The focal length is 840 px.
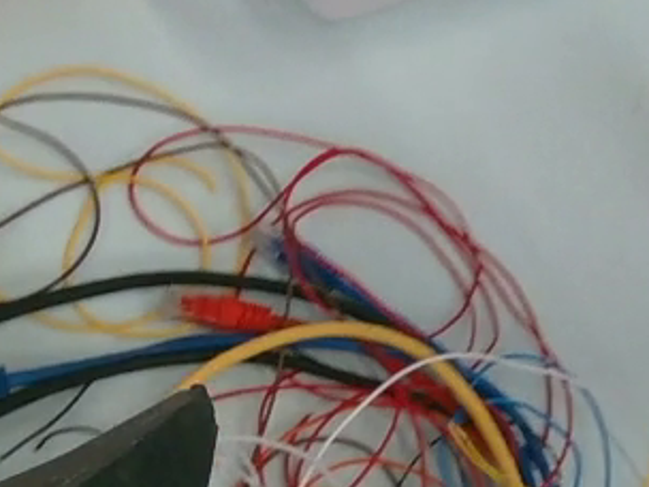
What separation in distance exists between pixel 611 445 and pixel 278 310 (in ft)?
0.550

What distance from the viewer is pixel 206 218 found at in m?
0.381

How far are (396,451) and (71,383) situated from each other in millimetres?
131

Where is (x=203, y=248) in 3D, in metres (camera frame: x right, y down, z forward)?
(-0.050, 0.003, 0.374)

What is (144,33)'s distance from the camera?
41.3 centimetres

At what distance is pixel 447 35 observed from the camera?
17.80 inches

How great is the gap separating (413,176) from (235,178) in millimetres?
85

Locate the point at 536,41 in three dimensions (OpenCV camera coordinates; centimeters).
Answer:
(12.0, -11.3, 46.5)

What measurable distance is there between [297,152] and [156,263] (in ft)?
0.280

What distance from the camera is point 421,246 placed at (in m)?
0.397

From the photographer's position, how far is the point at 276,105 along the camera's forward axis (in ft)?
1.353

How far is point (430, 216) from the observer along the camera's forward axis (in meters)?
0.404

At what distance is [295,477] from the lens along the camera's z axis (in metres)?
0.338

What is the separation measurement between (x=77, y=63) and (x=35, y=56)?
0.057 feet

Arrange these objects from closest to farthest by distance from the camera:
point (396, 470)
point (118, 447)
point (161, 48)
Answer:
point (118, 447)
point (396, 470)
point (161, 48)

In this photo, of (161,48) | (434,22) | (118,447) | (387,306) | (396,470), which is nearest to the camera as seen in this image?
(118,447)

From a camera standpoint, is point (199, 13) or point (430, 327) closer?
point (430, 327)

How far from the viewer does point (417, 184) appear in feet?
1.345

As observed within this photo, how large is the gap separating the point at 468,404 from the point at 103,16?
0.801 ft

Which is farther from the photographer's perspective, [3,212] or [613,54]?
[613,54]

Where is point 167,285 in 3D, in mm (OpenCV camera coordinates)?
(-64, 18, 361)

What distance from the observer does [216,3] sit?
0.428 metres

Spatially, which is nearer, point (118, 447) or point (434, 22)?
point (118, 447)
